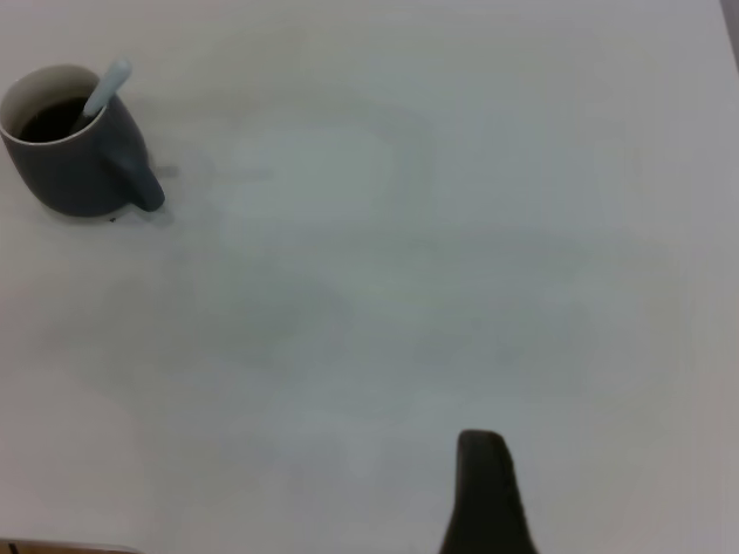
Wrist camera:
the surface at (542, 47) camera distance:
67.3 cm
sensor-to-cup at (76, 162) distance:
52.4 cm
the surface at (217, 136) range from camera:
62.0 cm
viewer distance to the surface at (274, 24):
69.0 cm
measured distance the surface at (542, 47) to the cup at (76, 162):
42.4 cm
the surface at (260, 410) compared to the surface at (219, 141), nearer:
the surface at (260, 410)
